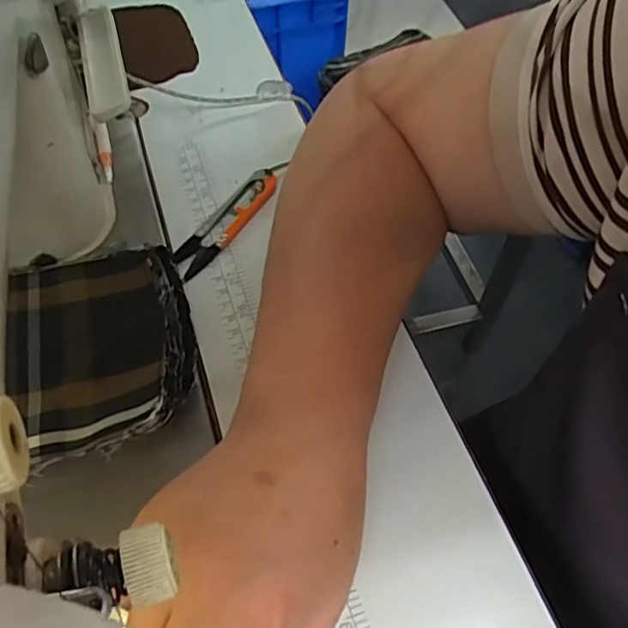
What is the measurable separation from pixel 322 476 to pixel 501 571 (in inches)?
4.10

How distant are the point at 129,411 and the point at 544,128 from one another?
0.239 metres

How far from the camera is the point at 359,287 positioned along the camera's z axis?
0.293m

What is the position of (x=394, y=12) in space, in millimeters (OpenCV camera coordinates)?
(134, -505, 1007)

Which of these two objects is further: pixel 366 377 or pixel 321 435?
pixel 366 377

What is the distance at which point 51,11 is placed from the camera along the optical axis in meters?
0.349

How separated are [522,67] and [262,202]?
177 mm

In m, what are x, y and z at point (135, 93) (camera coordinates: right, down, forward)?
(-0.131, -0.162, 0.442)

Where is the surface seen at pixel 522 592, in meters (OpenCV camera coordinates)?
(0.094, 0.126, 0.272)

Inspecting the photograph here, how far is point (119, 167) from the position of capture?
0.413 m

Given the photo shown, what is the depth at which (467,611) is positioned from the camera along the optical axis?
267 mm

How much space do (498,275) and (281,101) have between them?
28.06 inches

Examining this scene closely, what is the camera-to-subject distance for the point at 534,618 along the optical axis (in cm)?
26.7

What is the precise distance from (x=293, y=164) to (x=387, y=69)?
0.080 metres

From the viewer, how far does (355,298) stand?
290 mm

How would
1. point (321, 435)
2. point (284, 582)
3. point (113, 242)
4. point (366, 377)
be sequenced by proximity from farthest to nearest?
1. point (113, 242)
2. point (366, 377)
3. point (321, 435)
4. point (284, 582)

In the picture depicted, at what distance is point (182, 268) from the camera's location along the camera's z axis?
367mm

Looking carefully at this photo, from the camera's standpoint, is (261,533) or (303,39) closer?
(261,533)

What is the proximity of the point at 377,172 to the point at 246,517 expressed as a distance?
193 millimetres

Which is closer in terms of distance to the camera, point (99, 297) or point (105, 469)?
point (105, 469)

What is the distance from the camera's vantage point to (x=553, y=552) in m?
0.310

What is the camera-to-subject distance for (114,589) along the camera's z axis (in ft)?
0.511

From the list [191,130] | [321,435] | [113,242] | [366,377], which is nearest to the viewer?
[321,435]
